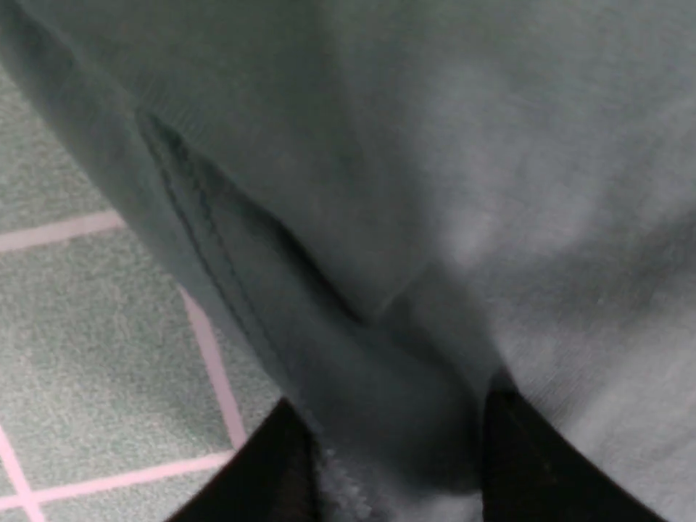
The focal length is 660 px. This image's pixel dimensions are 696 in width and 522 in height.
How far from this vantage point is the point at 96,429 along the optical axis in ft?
0.397

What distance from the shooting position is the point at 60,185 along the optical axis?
104mm

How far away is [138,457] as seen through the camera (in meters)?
0.124

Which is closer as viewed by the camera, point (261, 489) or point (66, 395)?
point (261, 489)

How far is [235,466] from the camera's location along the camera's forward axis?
0.293 feet

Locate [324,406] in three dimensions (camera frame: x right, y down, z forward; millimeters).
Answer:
(-4, 24, 110)

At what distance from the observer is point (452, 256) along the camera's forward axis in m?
0.113

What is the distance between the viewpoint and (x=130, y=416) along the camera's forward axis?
0.120 meters

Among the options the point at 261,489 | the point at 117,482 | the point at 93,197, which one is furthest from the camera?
the point at 117,482

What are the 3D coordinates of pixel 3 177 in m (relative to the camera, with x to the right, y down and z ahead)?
(-0.052, -0.013, 0.103)

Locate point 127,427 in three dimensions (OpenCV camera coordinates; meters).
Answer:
(-0.040, 0.030, 0.121)

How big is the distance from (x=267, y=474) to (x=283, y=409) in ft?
0.065

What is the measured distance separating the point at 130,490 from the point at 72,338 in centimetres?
3.4

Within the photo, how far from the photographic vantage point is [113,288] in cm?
11.1

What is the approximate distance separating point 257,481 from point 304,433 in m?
0.018

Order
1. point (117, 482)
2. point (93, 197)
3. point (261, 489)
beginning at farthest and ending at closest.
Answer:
point (117, 482)
point (93, 197)
point (261, 489)

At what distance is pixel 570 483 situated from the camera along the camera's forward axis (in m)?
0.082

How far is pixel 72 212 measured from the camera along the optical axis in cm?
10.5

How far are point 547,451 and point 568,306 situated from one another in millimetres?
36

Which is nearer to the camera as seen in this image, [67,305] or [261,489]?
[261,489]

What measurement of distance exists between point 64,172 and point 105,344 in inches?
1.17
